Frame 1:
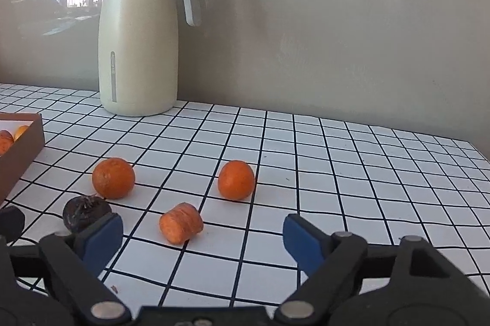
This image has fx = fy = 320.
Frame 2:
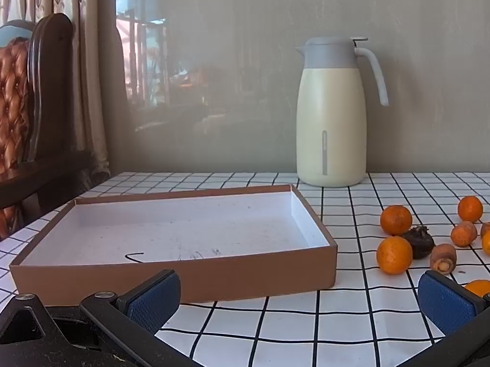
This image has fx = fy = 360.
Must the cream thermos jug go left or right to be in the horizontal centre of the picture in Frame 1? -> right
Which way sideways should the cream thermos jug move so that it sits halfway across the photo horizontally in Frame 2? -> left
